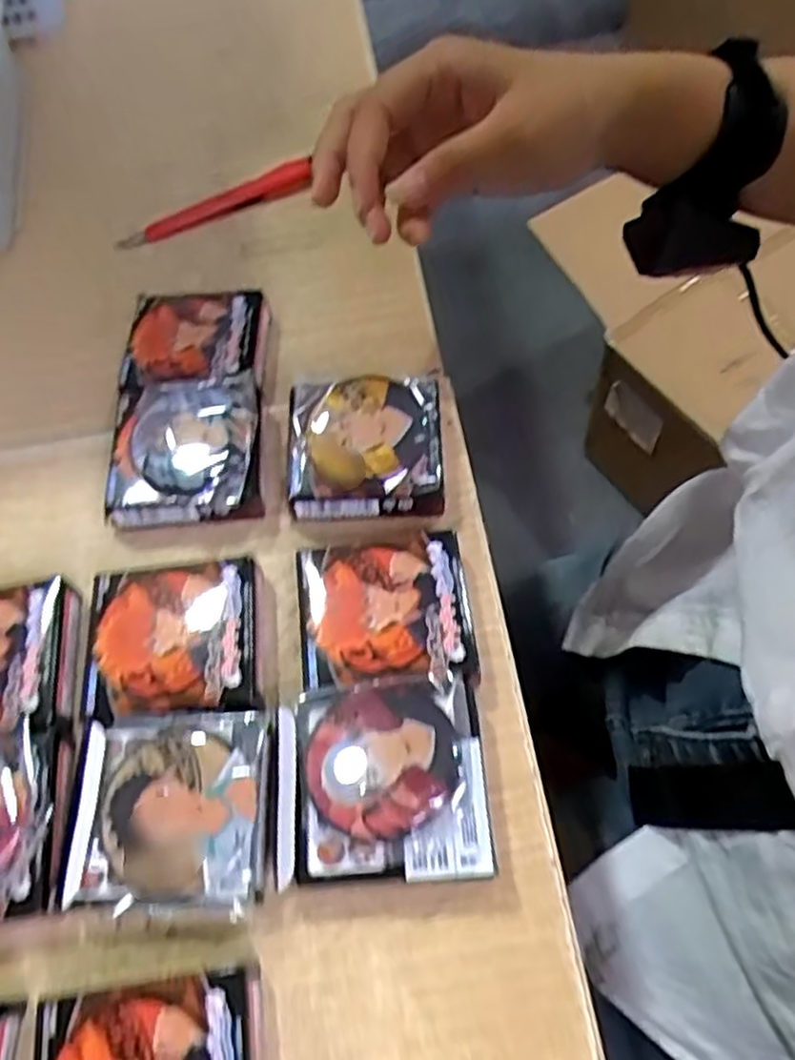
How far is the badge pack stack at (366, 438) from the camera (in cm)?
34.4
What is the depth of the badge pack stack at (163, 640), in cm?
30.8
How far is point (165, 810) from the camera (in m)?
0.258
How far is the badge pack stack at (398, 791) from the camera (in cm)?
27.2
